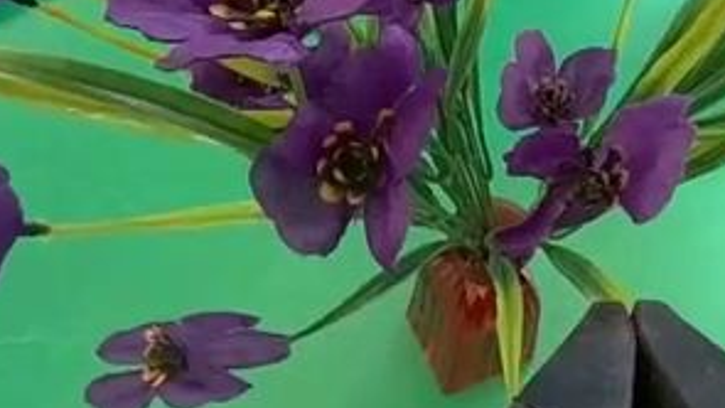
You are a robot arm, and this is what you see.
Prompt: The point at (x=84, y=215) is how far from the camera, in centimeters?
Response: 46.6 centimeters.

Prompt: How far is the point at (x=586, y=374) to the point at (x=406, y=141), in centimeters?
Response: 4.6 centimeters.

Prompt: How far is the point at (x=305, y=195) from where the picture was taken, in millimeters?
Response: 112 millimeters.

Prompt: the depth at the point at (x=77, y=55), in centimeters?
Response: 52.0 centimeters.

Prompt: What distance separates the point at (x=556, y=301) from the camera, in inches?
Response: 17.1 inches.

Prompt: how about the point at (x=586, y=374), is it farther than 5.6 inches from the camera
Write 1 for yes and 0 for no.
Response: 0

